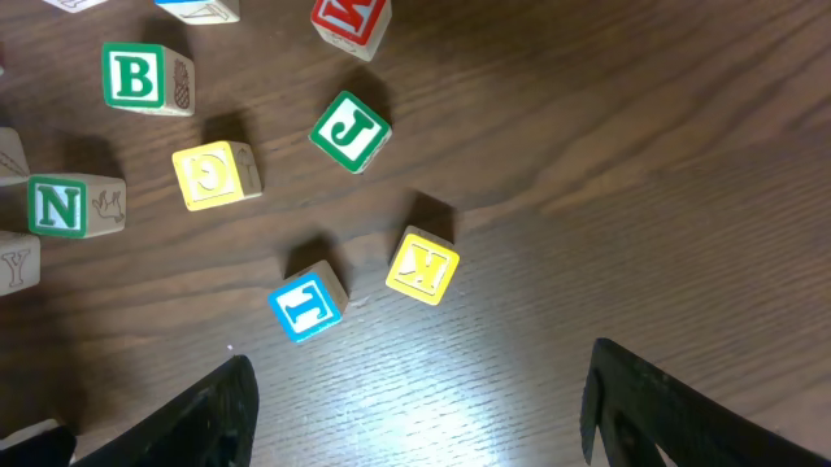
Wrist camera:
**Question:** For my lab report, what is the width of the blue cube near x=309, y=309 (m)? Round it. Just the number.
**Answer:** 0.04

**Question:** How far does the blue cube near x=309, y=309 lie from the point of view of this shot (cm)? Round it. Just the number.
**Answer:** 22

